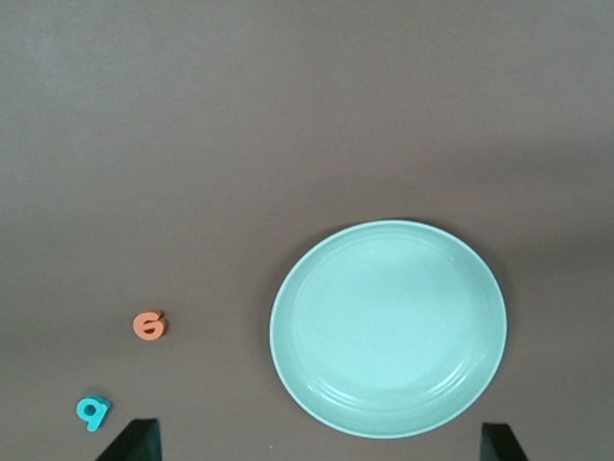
Is the blue plate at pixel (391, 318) on the gripper's right or left side?
A: left
B: right
B
Along the approach direction, how far is the blue plate past the fingertips?
A: 21.3 cm
B: 14.9 cm
C: 30.5 cm
D: 10.4 cm
C
